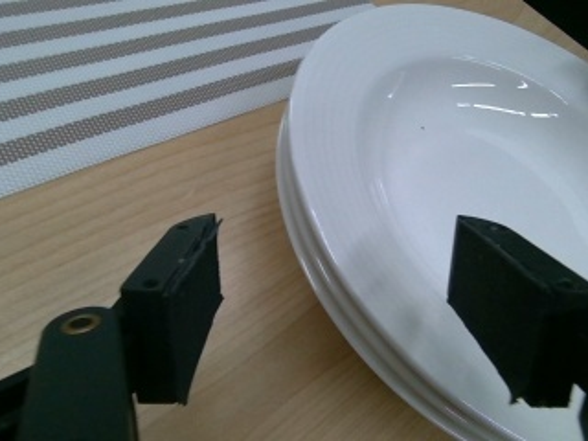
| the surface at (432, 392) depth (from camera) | 4 inches |
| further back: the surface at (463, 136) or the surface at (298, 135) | the surface at (463, 136) |
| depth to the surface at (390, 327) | 4 inches |
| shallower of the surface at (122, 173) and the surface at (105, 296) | the surface at (105, 296) |
